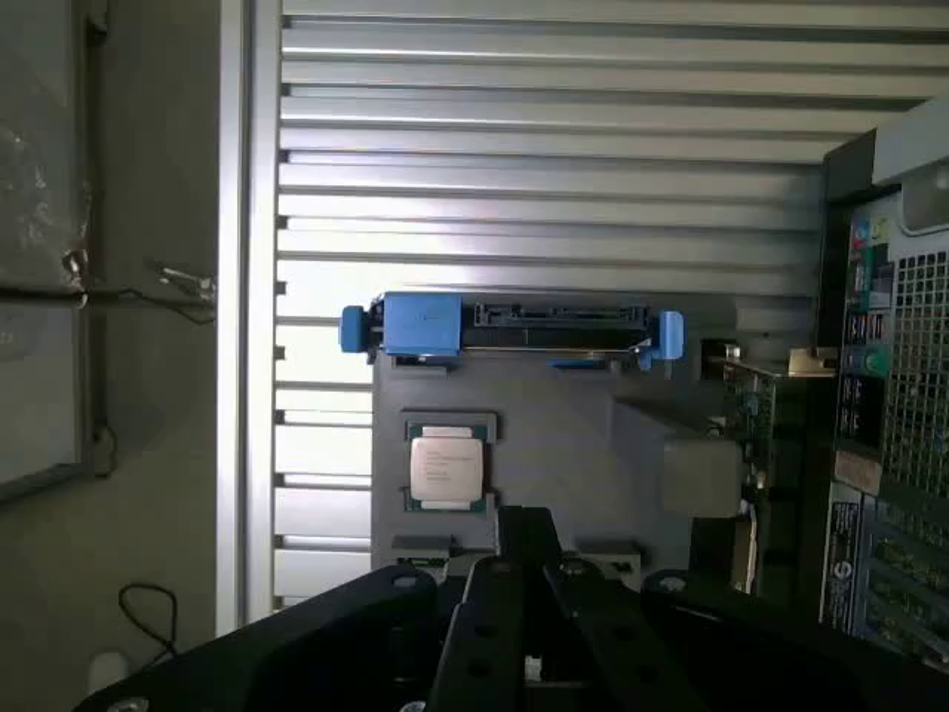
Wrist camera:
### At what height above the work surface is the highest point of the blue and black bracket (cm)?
16.7

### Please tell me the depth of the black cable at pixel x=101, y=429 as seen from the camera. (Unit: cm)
121.1

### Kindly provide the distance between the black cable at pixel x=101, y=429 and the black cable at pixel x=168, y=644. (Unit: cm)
48.6

